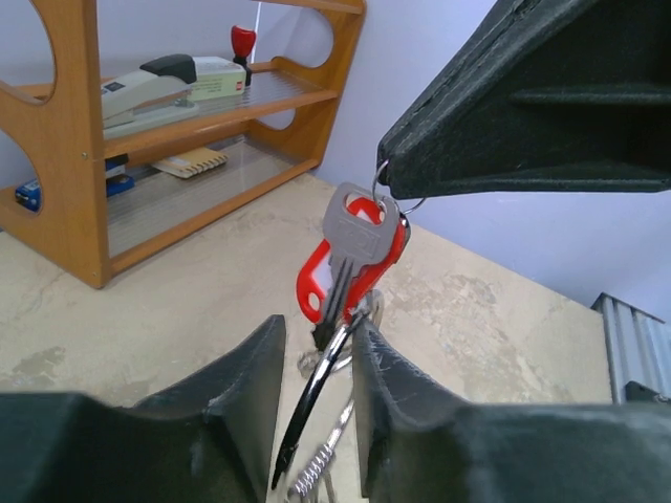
Q1. Estimate the true distance between point [160, 241] and point [372, 128].
A1. Looks like 42.1 centimeters.

Q2. Checking: how far is point [536, 342] from point [649, 55]?
A2. They're about 50.9 centimeters apart.

Q3. Which is at a greater distance from the camera, point [583, 272] or point [536, 342]?
A3. point [583, 272]

Q4. How far away from the viewer does point [239, 41] sit?
A4. Point [239, 41] sits about 57.2 centimeters away.

Q5. How much distance separates the camera from point [555, 347]?
A5. Depth: 54.7 centimeters.

Q6. Give me the range from the camera to point [649, 55].
A6. Somewhere near 10.1 centimeters.

Q7. Range to point [372, 128]?
A7. Looks like 72.9 centimeters.

